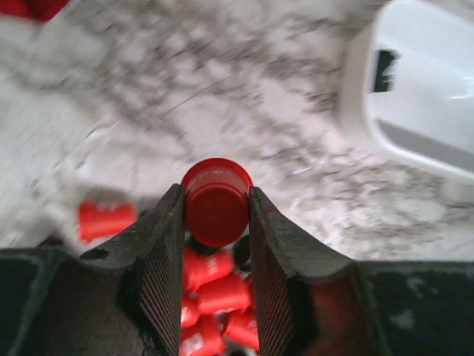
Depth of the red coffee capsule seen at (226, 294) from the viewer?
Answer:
0.286 meters
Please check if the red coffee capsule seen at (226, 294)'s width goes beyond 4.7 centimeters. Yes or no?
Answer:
No
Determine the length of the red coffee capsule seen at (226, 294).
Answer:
0.043 meters
